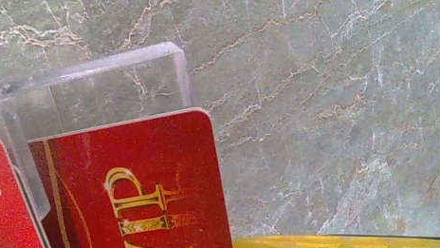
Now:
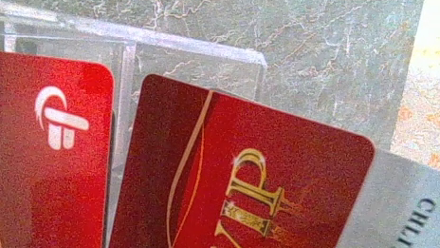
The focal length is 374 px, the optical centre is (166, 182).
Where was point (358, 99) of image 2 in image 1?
[405, 125]
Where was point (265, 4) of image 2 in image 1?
[264, 59]
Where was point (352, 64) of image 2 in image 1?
[388, 92]
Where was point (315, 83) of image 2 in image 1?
[342, 121]
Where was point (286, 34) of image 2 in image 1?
[297, 81]
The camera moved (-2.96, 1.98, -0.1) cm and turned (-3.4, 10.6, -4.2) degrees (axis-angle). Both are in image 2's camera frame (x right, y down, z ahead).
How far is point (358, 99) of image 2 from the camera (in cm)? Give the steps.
Same point in image 1: (405, 125)
Lens distortion: small
Without the rotation = (405, 125) rotated by (3.4, -10.6, 4.2) degrees = (322, 122)
Disparity in x = 322 - 358 = -36 px
Pixels from centre = 322 - 166 = 156 px
Depth = (focal length · move right - pixels from centre · move ahead) / disparity = (374 · (-2.96) - 156 · (-0.1)) / (-36) = (-1107.04 - (-15.6)) / (-36) = -1091.44 / (-36) = 30.3 cm
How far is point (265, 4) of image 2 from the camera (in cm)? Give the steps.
Same point in image 1: (264, 59)
Lens distortion: small
Without the rotation = (264, 59) rotated by (3.4, -10.6, 4.2) degrees = (203, 43)
Disparity in x = 203 - 265 = -62 px
Pixels from centre = 203 - 166 = 37 px
Depth = (focal length · move right - pixels from centre · move ahead) / disparity = (374 · (-2.96) - 37 · (-0.1)) / (-62) = (-1107.04 - (-3.7)) / (-62) = -1103.34 / (-62) = 17.8 cm
